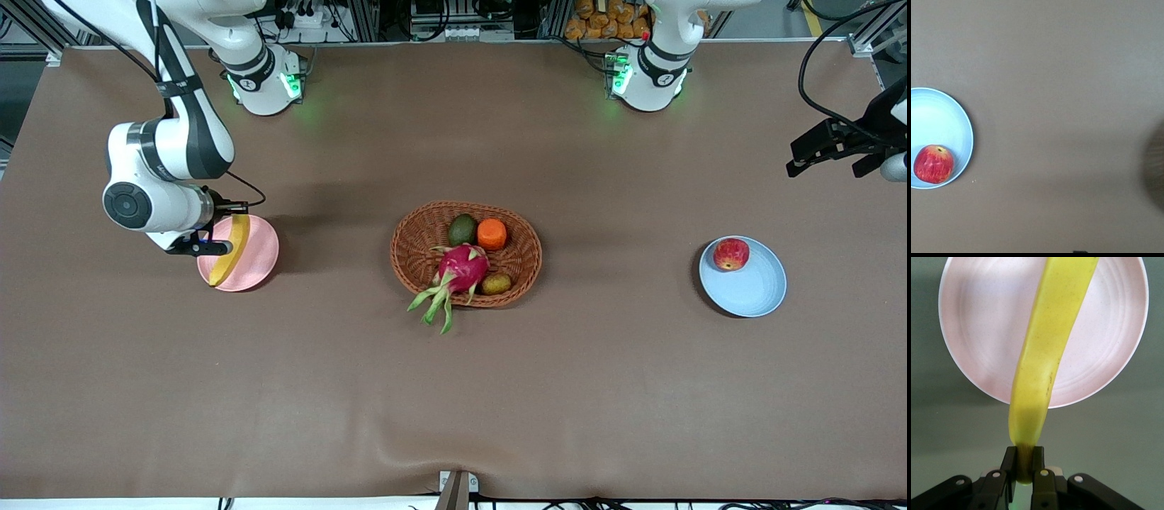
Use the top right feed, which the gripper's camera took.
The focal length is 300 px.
Input: Planning a pinch grasp: is the apple @ (934, 164) narrower than the 10 cm finger gap?
Output: Yes
Input: depth from camera for the blue plate @ (917, 119)
Output: 60.0 cm or so.
